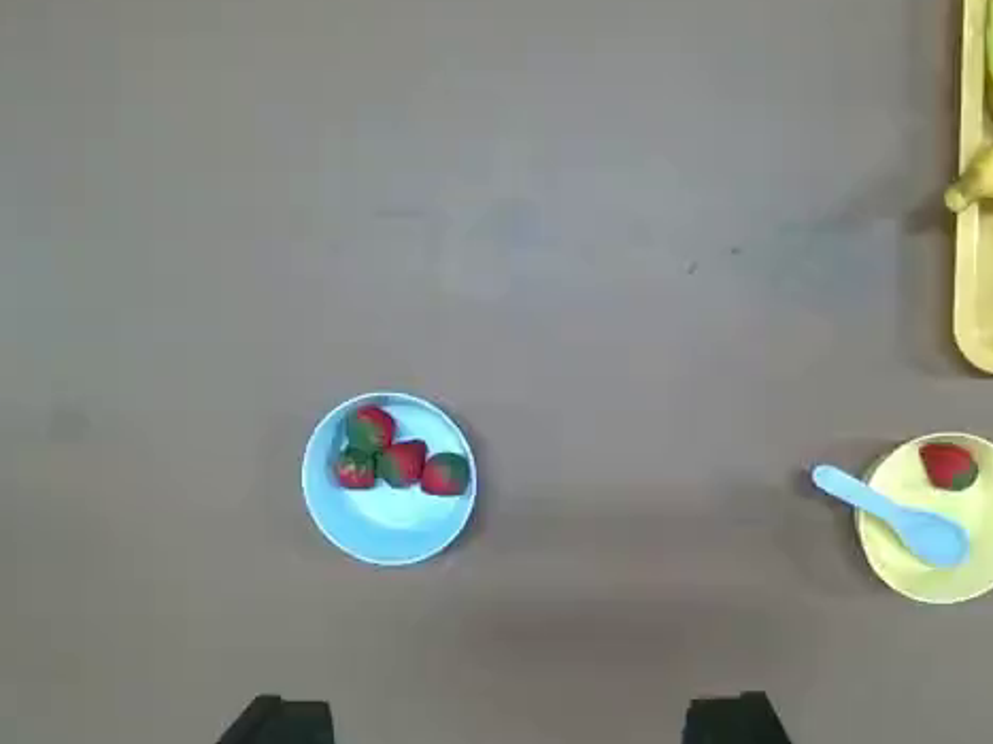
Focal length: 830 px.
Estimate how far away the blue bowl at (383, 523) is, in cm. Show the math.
Actual size ≈ 11.9 cm
Edge pixels: (389, 394), (389, 564)
Size in the image = 564 − 394 = 170 px
Distance from the camera = focal length × actual size ÷ size in the image = 830 × 11.9 ÷ 170 = 58.1 cm
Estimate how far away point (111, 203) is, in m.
0.583
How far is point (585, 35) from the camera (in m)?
0.565
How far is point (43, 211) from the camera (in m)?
0.585
